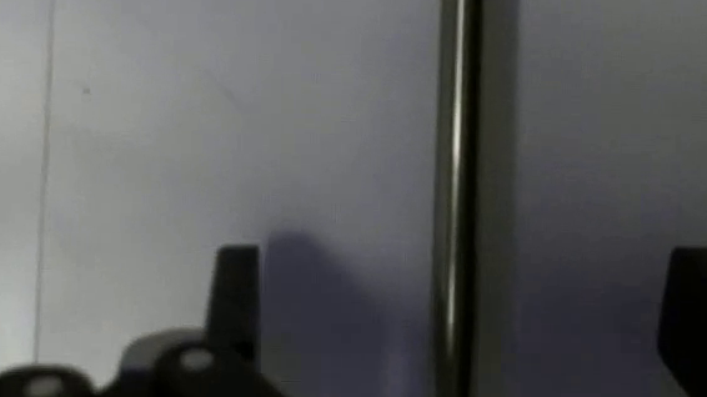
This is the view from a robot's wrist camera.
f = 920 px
The spot at <677, 88> is at a depth of 17.2 centimetres.
Out of the spot at <227, 266> and the spot at <695, 5>, closest to the camera is the spot at <227, 266>.
From where the picture was taken, the spot at <593, 56> is about 17.3 centimetres away.
Along the camera's viewing axis, the spot at <414, 71> is 17.8 centimetres out.
Taking depth into account, the spot at <611, 250> and the spot at <677, 88> are 3.3 centimetres apart.
